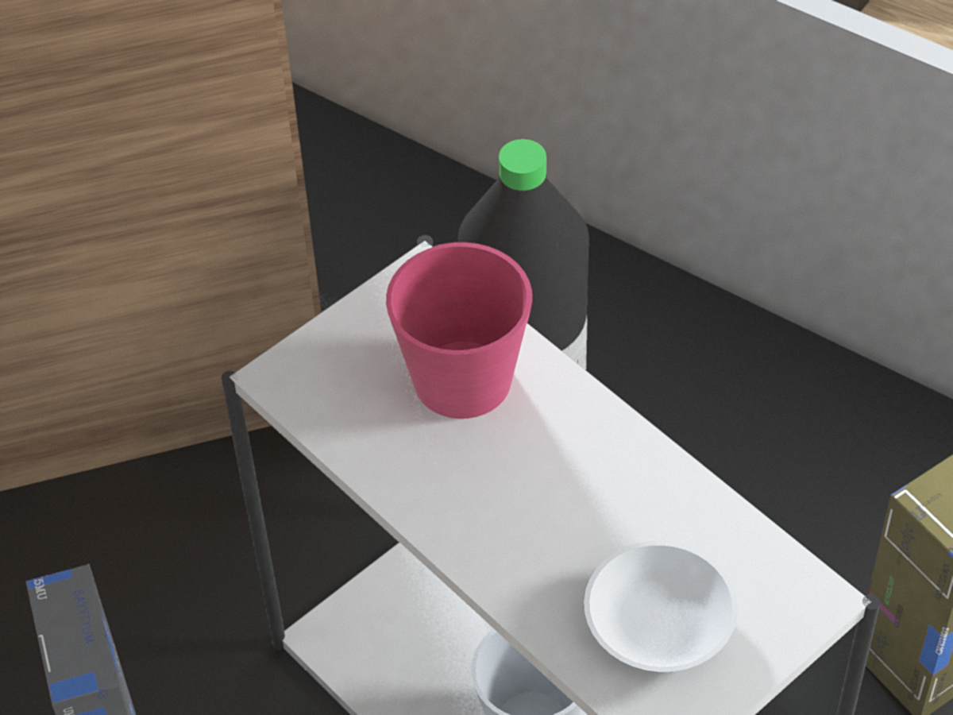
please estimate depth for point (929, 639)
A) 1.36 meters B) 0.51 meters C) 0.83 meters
A) 1.36 meters
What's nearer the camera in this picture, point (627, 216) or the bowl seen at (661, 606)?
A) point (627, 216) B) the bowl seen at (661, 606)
B) the bowl seen at (661, 606)
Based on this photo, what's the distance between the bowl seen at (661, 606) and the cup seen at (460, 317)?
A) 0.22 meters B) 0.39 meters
A) 0.22 meters
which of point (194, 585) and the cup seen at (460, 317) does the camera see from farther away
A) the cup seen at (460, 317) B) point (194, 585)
B) point (194, 585)
